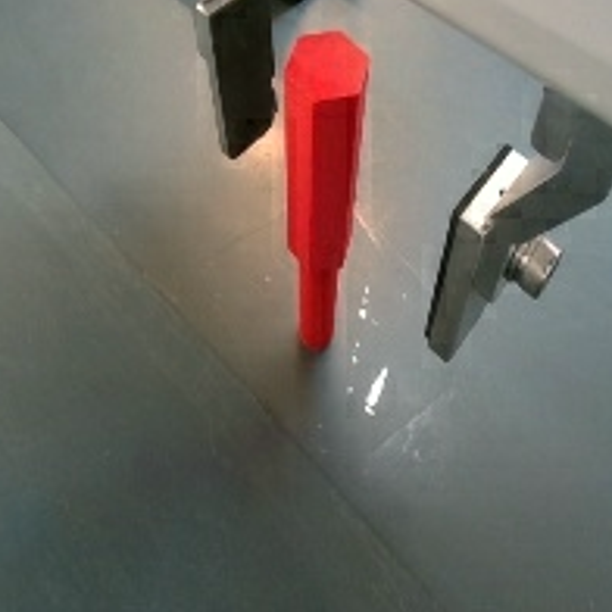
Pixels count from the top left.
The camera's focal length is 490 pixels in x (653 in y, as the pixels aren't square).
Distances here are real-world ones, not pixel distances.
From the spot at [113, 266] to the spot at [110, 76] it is 11.8 centimetres.
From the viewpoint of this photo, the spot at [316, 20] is 29.9 centimetres away.
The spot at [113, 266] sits 19.9 centimetres from the camera.
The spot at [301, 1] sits 30.7 centimetres from the camera.
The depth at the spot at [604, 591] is 16.5 centimetres.
